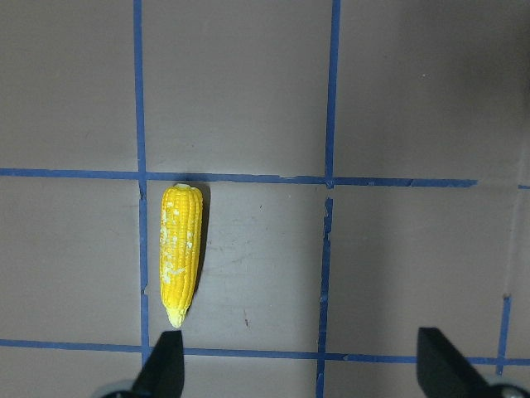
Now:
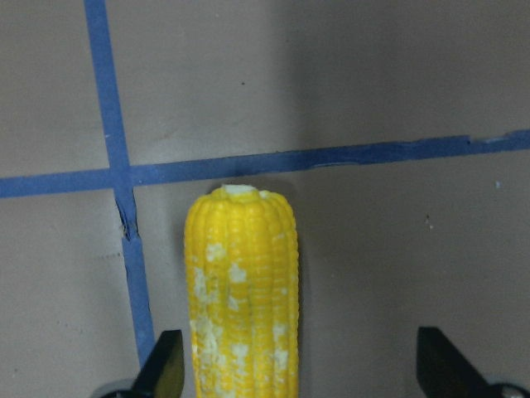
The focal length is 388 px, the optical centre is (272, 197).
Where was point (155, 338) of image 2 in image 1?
[147, 242]
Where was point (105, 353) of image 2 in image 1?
[126, 246]
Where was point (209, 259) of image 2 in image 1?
[168, 207]
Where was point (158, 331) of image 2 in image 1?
[149, 239]
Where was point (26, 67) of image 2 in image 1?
[112, 130]
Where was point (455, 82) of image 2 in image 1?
[275, 154]
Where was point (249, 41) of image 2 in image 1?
[197, 130]
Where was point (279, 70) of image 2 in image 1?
[207, 141]
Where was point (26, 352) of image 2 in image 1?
[94, 242]
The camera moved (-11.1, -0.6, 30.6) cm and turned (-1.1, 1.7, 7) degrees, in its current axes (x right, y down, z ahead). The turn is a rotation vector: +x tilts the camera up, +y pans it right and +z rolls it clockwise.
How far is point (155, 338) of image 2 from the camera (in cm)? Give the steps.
In image 1: (147, 242)
Lens distortion: small
Corrected for the turn = (147, 242) rotated by (1.1, -1.7, -7) degrees = (141, 251)
Disparity in y = 251 − 338 = -87 px
Pixels from centre = 251 − 197 = 54 px
Depth = (focal length × move down − pixels from centre × move ahead) / disparity = (388 × (-0.6) − 54 × 30.6) / (-87) = (-232.8 − 1652.4) / (-87) = -1885.2 / (-87) = 21.7 cm
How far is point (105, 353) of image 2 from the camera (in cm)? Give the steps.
In image 1: (126, 246)
Lens distortion: small
Corrected for the turn = (126, 246) rotated by (1.1, -1.7, -7) degrees = (120, 257)
Disparity in y = 257 − 353 = -96 px
Pixels from centre = 257 − 197 = 60 px
Depth = (focal length × move down − pixels from centre × move ahead) / disparity = (388 × (-0.6) − 60 × 30.6) / (-96) = (-232.8 − 1836) / (-96) = -2068.8 / (-96) = 21.6 cm
